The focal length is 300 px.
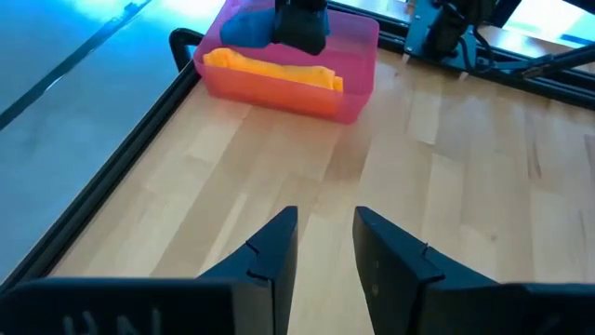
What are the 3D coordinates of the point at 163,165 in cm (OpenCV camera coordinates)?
(-18.3, -0.8, 40.2)

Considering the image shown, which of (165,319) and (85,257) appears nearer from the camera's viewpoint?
(165,319)

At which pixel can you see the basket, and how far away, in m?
[358,69], 0.498 m

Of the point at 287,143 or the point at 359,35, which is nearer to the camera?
the point at 287,143

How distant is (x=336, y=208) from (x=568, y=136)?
0.416m

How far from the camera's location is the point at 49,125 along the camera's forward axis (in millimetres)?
1511

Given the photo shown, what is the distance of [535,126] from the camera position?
49.0 cm

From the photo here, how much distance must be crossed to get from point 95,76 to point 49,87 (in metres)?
0.231

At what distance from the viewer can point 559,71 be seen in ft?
1.595

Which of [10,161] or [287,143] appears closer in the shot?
[287,143]

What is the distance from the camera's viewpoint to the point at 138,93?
1.665 m

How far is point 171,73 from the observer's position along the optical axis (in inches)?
69.43

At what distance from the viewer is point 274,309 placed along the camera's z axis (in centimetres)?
6.0

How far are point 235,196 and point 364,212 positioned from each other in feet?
0.998

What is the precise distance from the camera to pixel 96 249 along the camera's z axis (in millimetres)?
336

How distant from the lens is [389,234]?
0.262ft

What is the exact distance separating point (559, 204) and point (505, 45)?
34.9 centimetres

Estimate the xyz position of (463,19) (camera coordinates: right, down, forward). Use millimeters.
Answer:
(265, -246, 483)
